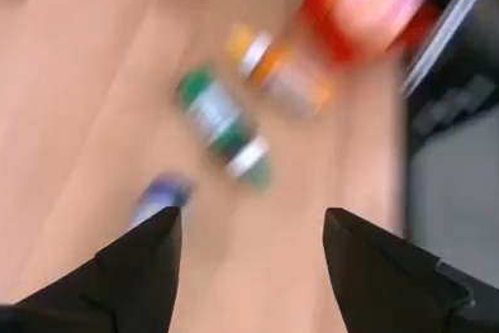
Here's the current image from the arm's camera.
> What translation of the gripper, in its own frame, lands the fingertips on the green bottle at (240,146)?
1.1 cm to the right, 5.8 cm down, 23.7 cm forward
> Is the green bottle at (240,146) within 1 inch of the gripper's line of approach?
nope
